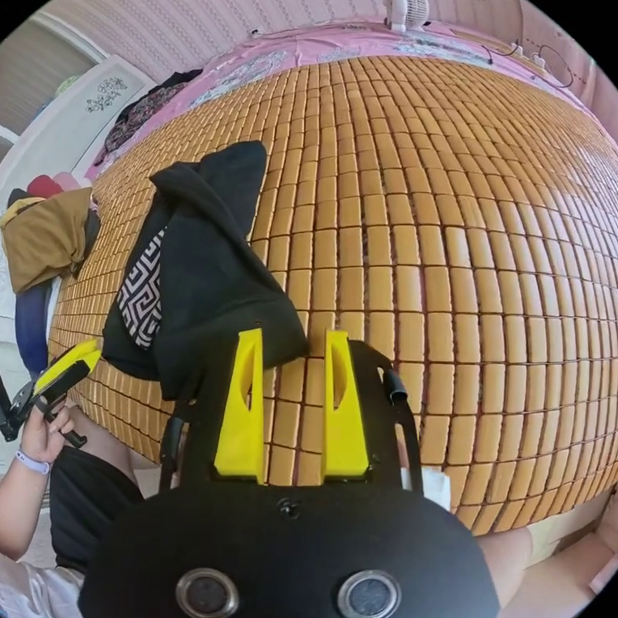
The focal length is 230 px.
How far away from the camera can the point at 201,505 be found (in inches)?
1.45

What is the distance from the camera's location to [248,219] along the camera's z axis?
8.99 inches

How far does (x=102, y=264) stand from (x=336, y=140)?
0.451 metres

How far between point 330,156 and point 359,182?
0.057 meters

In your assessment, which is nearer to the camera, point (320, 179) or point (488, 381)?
point (488, 381)

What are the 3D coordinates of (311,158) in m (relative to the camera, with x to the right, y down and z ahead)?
(0.005, -0.178, 0.237)

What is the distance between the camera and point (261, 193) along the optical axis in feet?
0.793

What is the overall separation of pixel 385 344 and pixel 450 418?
0.249 feet

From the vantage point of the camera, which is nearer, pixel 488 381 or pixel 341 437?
pixel 341 437

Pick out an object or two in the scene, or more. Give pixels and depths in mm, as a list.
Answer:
- patterned panel [141, 294]: 218 mm

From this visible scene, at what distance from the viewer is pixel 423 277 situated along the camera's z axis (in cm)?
17.0

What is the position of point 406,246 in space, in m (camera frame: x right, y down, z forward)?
(0.082, -0.054, 0.180)

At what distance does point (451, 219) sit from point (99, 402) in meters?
0.508

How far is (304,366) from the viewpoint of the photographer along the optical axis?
174 mm

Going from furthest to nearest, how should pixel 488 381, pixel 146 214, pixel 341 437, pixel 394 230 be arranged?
1. pixel 146 214
2. pixel 394 230
3. pixel 488 381
4. pixel 341 437

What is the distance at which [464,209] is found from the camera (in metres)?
0.174

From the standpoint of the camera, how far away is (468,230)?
169 mm

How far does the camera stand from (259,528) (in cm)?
3.4
